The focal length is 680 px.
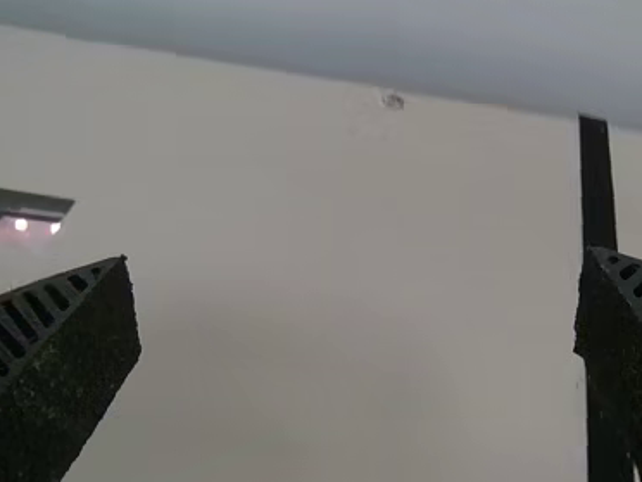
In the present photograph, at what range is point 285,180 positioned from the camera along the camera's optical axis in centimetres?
49.9

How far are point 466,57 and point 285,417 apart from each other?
1.274 ft

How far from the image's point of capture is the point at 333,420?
0.357 meters

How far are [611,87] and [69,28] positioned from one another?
1.690 ft

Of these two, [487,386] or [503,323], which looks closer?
[487,386]

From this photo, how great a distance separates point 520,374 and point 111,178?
12.31 inches

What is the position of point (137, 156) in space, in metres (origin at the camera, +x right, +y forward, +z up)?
(-0.133, 0.519, 0.061)

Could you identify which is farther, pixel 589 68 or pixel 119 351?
pixel 589 68

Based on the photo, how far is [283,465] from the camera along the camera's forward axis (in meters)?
0.338

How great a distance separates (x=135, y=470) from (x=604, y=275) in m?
0.291

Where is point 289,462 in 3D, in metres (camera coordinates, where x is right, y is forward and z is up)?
(-0.016, 0.340, -0.111)

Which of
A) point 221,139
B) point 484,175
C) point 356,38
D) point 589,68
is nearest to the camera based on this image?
point 484,175

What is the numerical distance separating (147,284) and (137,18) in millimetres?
346

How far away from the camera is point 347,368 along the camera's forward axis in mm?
380

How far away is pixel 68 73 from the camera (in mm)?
597

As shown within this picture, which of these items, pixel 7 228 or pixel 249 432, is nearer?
pixel 249 432

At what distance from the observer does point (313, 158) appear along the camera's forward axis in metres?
0.517

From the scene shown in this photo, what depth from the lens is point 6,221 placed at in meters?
0.470

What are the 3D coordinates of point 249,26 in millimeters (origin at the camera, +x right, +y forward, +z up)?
(-64, 648, 197)

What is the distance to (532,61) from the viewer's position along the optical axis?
1.942ft

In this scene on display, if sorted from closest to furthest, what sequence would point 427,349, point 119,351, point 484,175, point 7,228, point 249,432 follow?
point 119,351 → point 249,432 → point 427,349 → point 7,228 → point 484,175

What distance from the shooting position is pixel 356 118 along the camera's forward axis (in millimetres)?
554

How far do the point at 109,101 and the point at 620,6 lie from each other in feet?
1.385
